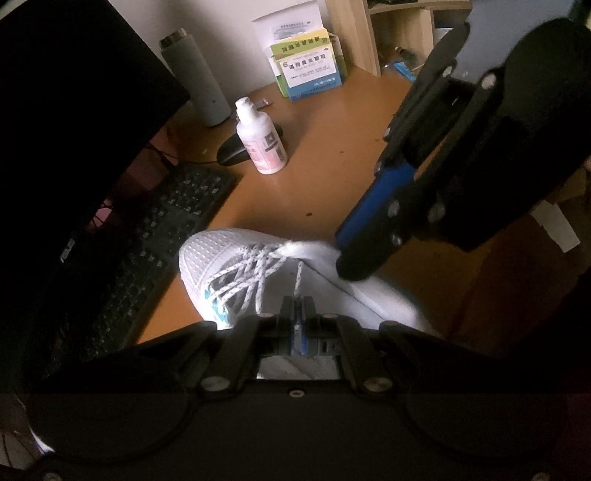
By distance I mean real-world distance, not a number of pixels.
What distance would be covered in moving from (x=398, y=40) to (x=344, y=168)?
1.425 ft

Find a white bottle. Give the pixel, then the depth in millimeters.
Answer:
(263, 142), 320 millimeters

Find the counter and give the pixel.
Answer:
(325, 155)

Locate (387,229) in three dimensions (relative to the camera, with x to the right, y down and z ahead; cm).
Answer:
(3.8, -0.4, 11.1)

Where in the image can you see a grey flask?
(196, 79)

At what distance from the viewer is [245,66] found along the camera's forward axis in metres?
0.502

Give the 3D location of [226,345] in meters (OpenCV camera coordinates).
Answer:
(-0.023, 0.034, 0.083)

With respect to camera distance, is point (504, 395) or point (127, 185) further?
point (127, 185)

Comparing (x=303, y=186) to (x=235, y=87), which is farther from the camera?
(x=235, y=87)

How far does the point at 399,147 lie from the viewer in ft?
0.400

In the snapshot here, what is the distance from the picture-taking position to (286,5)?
1.351ft

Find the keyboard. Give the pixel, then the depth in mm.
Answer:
[159, 236], 333 mm

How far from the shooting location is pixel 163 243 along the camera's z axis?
32.6 cm

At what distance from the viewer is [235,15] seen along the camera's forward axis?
40.6 centimetres

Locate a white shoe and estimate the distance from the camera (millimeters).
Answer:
(211, 258), 230 millimeters

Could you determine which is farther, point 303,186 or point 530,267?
point 303,186

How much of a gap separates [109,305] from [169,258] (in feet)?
0.365

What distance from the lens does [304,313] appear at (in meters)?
0.123

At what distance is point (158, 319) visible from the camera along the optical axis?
290 mm

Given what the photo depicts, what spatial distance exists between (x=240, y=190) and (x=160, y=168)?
0.176 metres

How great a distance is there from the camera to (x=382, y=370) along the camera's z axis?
0.066 metres

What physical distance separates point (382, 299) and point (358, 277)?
2.8cm
